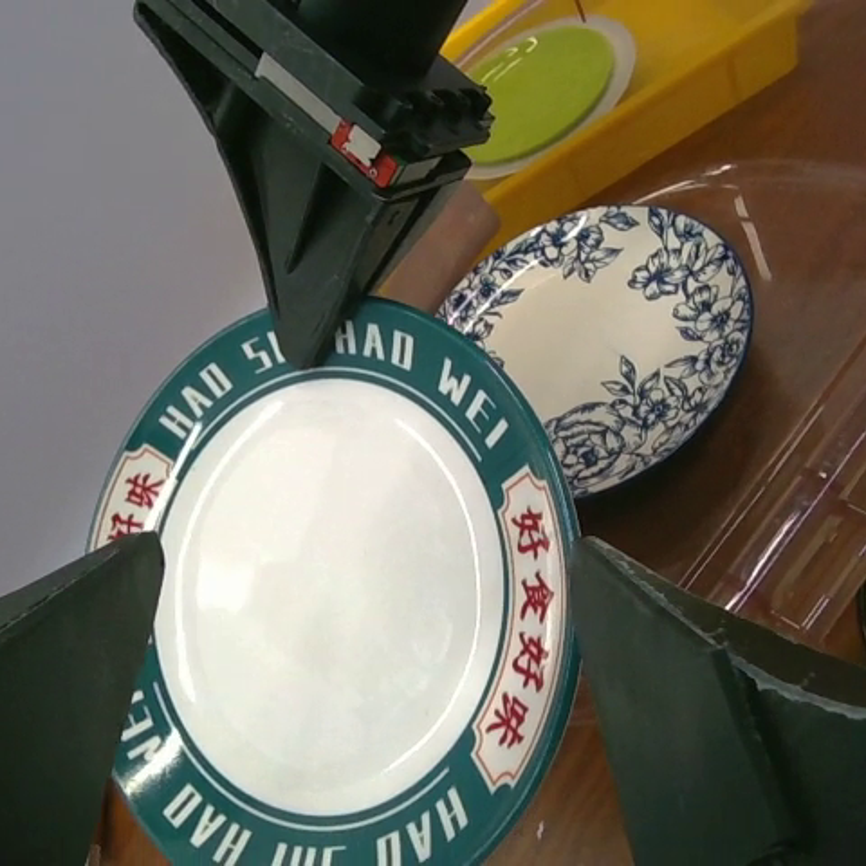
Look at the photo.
Which half of the frame is the worse place to drop a tool that must not touch the blue floral plate @ (616, 311), right or left? -> right
If you covered the half of the photo that does show the blue floral plate @ (616, 311), which half would stay visible, right or left? -> left
